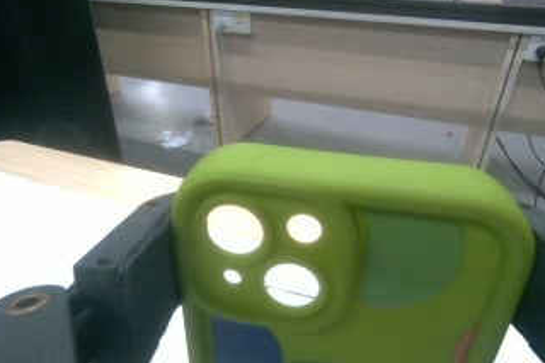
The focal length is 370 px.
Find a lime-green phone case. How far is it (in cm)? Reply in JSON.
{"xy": [356, 256], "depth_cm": 8.0}
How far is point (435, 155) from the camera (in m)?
1.946
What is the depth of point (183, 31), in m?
1.653
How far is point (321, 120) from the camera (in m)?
2.291
